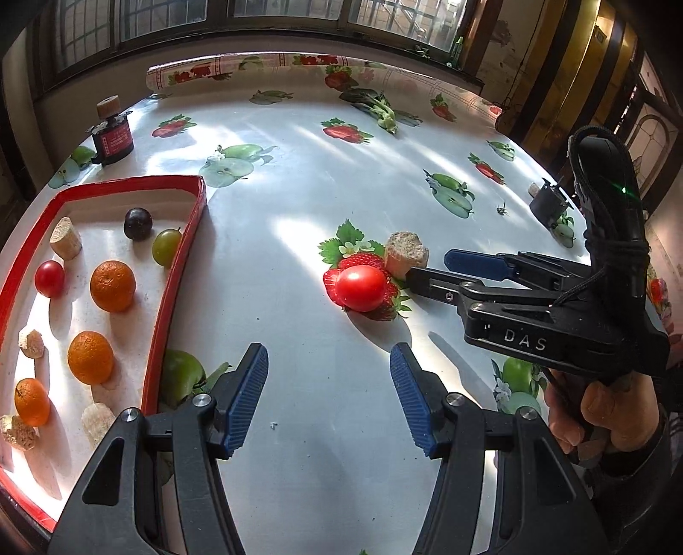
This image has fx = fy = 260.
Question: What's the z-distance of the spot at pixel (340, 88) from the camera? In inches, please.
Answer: The camera is 18.3 in from the spot at pixel (340, 88).

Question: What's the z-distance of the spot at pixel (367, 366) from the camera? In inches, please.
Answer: The camera is 6.4 in from the spot at pixel (367, 366).

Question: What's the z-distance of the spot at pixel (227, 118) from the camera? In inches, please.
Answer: The camera is 13.1 in from the spot at pixel (227, 118).

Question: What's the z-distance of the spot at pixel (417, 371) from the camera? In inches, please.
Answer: The camera is 3.6 in from the spot at pixel (417, 371).

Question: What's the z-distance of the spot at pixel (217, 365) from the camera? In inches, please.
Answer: The camera is 5.7 in from the spot at pixel (217, 365).

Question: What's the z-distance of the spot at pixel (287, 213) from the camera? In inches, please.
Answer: The camera is 8.9 in from the spot at pixel (287, 213).

